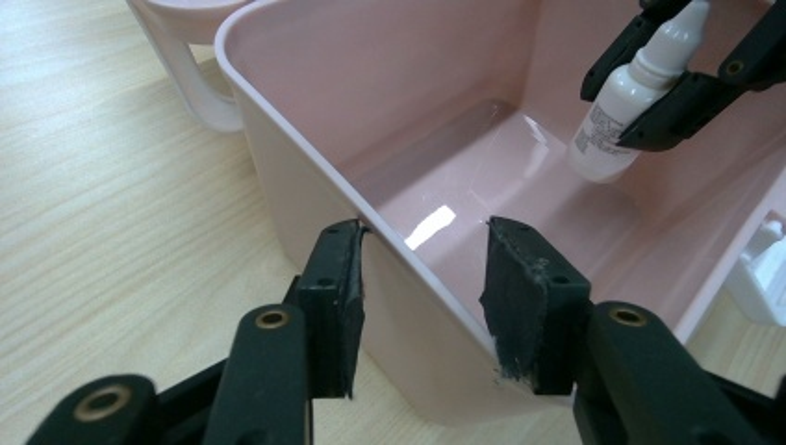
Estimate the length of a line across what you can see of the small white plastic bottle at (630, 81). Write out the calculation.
True size ≈ 2.2 cm
Endpoints: (614, 72), (659, 97)
Size in pixels = sqrt((659 - 614)^2 + (97 - 72)^2) = 51 px
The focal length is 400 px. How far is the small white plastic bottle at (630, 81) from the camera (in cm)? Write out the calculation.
Distance from the camera = focal length * true size / size in pixels = 400 * 2.2 / 51 = 17.3 cm
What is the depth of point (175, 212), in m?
0.235
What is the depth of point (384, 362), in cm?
18.5
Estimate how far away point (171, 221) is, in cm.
23.1
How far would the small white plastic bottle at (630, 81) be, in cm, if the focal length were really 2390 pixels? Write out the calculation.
Distance from the camera = focal length * true size / size in pixels = 2390 * 2.2 / 51 = 103.1 cm
